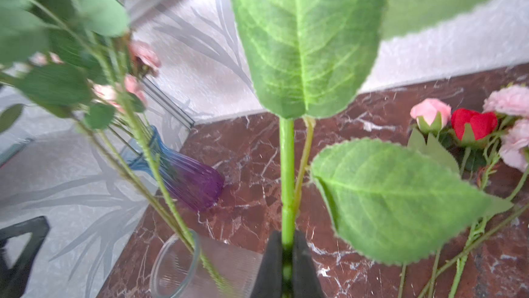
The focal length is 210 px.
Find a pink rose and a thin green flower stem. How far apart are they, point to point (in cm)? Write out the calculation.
Pink rose: pixel (521, 101), depth ≈ 29.9 cm
Thin green flower stem: pixel (515, 215), depth ≈ 27.2 cm
Offset in the image plane ≈ 14.9 cm
Depth offset = 29.9 − 27.2 = 2.7 cm
Straight-line distance = √(offset in the image plane² + depth offset²) = √(14.9² + 2.7²) = 15.1 cm
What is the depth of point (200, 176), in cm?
49.9
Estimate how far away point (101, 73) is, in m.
0.172
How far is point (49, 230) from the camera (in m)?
0.192
